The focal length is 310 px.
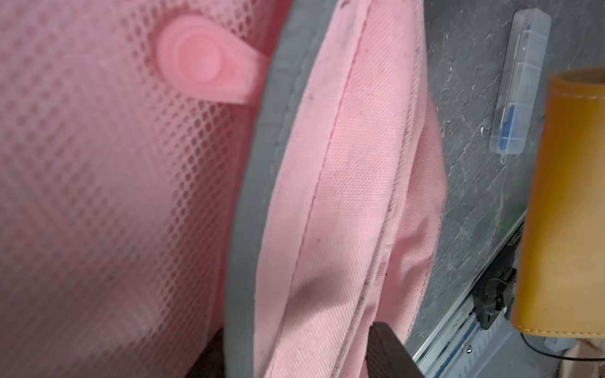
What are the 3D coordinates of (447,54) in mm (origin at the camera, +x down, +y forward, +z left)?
(-101, 243, -116)

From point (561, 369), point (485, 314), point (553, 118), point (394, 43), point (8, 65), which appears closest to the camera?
point (8, 65)

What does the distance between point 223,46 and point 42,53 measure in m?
0.026

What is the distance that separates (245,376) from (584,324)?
5.20 inches

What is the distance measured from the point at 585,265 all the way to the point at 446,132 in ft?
0.568

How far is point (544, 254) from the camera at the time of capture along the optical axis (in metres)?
0.114

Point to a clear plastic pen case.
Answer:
(520, 83)

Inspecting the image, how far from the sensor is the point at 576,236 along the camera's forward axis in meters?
0.108

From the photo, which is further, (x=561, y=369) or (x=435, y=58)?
(x=561, y=369)

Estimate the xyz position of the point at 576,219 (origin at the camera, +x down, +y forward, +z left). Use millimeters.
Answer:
(9, 106, -92)

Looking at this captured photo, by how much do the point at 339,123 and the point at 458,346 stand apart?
1.276 ft

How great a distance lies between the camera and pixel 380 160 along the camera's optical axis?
9.1 cm

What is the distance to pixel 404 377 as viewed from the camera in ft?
0.239

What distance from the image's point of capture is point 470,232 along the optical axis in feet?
1.086

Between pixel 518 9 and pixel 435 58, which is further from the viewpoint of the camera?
pixel 518 9

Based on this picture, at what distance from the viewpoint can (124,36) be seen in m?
0.047

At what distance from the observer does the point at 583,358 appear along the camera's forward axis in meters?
0.629

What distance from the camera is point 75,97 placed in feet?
0.156
